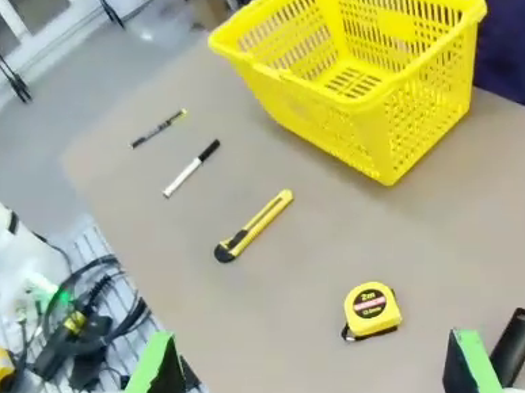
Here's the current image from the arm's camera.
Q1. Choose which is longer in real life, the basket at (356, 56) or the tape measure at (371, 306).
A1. the basket

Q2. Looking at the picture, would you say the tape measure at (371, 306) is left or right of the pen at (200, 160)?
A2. right

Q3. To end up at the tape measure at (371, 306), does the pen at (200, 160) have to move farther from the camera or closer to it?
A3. closer

